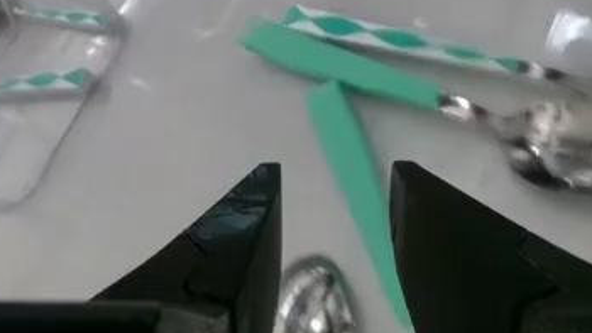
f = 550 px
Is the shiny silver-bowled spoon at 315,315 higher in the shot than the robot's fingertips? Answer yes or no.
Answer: No.
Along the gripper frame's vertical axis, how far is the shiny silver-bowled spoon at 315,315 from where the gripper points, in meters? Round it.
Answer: The up/down offset of the shiny silver-bowled spoon at 315,315 from the tool axis, in the tool frame, is 0.10 meters down.
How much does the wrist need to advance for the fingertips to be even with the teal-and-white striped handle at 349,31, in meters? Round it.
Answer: The forward distance from the fingertips along the gripper's axis to the teal-and-white striped handle at 349,31 is 0.17 meters.
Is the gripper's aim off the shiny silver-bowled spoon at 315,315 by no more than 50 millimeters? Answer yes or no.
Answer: no
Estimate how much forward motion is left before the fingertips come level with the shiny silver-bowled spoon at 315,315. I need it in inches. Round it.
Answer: Moving straight along its axis, the tool tip reaches the level of the shiny silver-bowled spoon at 315,315 after 3 inches.
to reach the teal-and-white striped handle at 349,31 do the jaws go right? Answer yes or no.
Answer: yes
